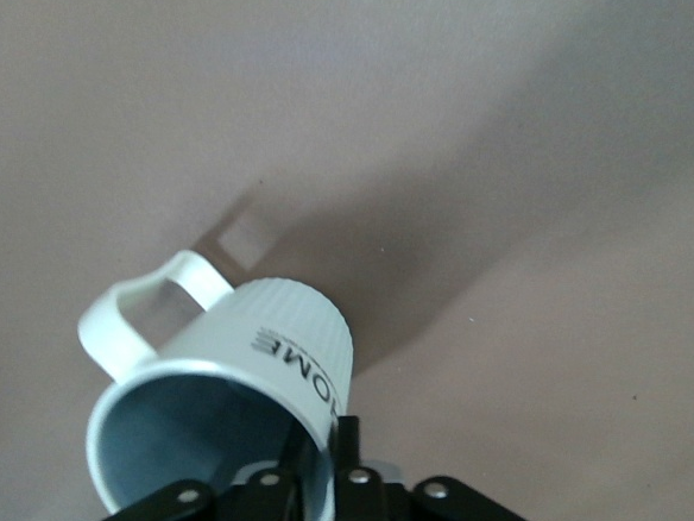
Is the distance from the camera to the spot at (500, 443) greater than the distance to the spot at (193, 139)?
yes
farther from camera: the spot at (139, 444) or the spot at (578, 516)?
the spot at (578, 516)
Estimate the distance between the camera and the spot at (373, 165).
about 0.206 m
